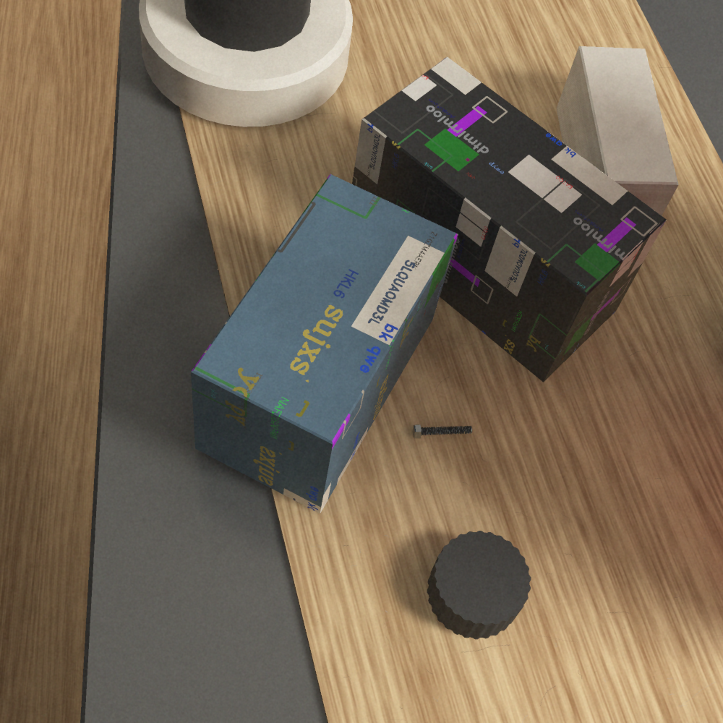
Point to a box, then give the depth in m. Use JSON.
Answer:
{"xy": [507, 213], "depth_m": 0.492}

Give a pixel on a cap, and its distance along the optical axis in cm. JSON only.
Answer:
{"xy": [478, 585], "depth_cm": 46.4}

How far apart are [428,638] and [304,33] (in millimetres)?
321

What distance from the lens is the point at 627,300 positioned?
1.873 ft

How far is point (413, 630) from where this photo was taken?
0.47 meters

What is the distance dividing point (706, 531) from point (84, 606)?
0.77 metres

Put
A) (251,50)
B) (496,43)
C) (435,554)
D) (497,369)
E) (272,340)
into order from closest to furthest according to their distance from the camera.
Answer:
(272,340) < (435,554) < (497,369) < (251,50) < (496,43)

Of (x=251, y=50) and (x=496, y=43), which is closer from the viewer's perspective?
(x=251, y=50)

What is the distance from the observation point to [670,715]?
466 millimetres

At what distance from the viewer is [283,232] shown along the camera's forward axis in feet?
1.87

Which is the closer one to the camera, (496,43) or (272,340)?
(272,340)

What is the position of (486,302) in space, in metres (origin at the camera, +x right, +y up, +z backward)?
(0.060, 0.028, -0.532)

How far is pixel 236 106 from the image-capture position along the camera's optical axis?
584 mm

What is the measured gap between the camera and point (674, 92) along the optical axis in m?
0.65

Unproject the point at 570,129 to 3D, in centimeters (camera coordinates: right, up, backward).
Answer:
(11.3, 12.6, -60.6)

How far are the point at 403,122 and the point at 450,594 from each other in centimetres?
21.3

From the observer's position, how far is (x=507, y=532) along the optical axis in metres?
0.50

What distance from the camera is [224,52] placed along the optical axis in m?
0.58

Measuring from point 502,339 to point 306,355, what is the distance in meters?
0.13
